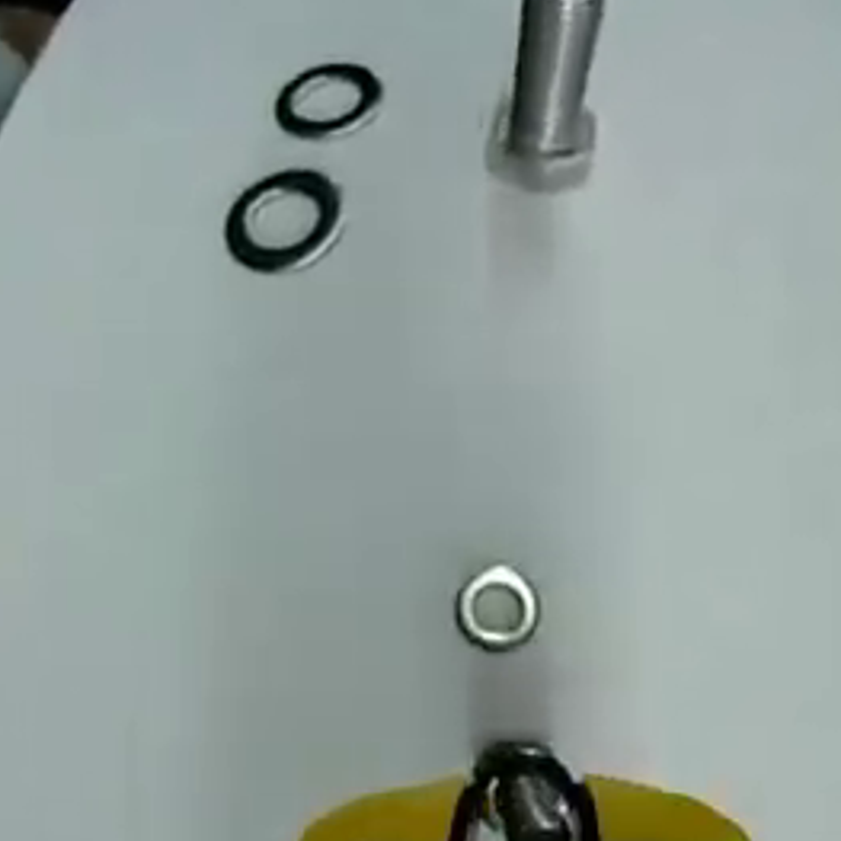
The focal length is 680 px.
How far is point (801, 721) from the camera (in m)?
0.151
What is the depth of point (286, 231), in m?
0.177
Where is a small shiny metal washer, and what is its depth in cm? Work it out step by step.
Position in the image: (490, 631)
Edge pixels: (470, 581), (526, 638)
Apparent size = √((526 - 470)² + (638 - 581)²) = 80 px
Real size ≈ 1.9 cm
Depth = focal length · real size / apparent size = 680 · 1.9 / 80 = 16.1 cm
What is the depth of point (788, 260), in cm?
18.1
